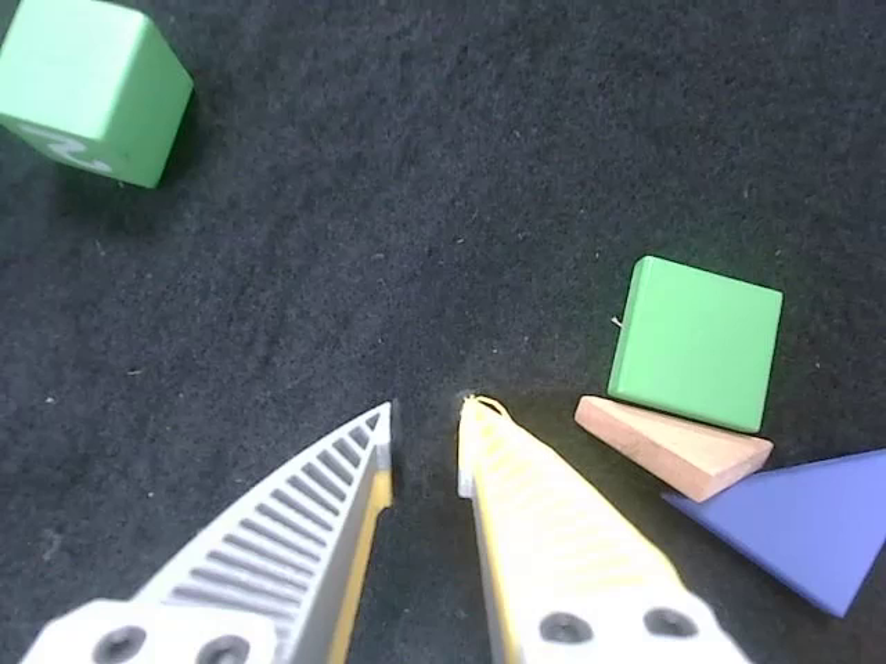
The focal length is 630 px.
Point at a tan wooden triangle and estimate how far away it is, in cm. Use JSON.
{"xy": [672, 446], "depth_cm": 13.9}
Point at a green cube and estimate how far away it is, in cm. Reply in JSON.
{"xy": [90, 90], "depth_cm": 12.6}
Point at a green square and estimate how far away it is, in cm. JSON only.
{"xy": [695, 345], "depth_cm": 14.5}
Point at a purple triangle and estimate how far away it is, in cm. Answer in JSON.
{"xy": [810, 523], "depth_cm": 14.1}
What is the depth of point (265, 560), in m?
0.088
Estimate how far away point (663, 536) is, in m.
0.147
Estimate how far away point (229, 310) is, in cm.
14.9
